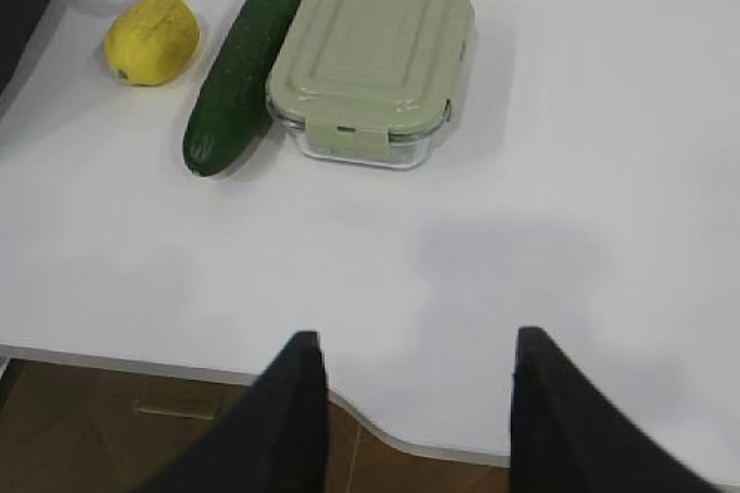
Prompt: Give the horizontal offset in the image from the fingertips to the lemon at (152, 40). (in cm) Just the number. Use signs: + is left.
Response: 15.8

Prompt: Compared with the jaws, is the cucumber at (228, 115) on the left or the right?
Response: left

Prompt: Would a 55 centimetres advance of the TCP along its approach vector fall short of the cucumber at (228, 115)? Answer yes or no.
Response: No

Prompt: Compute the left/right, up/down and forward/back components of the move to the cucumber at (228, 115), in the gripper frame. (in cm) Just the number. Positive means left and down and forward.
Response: (10.2, 4.4, 31.7)

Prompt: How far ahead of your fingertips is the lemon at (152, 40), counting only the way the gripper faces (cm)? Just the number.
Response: 37.4

